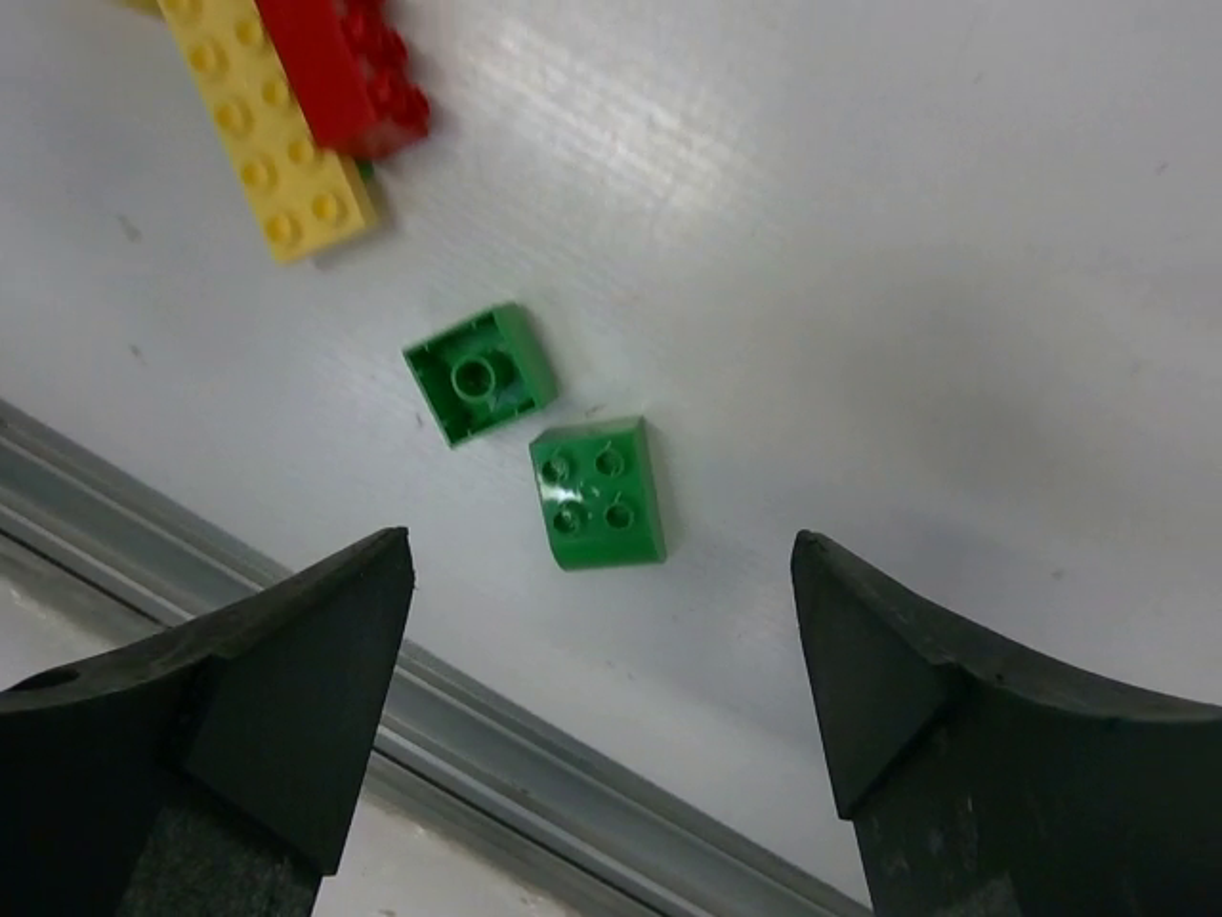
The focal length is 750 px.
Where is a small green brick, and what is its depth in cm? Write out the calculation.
Position in the image: (592, 469)
Edge pixels: (585, 427), (608, 565)
Size in pixels = sqrt((608 - 585)^2 + (565 - 427)^2) = 140 px
True size: about 4.3 cm
Distance = focal length * true size / size in pixels = 750 * 4.3 / 140 = 23.0 cm
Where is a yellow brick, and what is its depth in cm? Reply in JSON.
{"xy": [308, 195], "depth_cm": 20.8}
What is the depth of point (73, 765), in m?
0.060
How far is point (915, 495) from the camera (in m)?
0.221
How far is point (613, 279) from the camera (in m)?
0.219
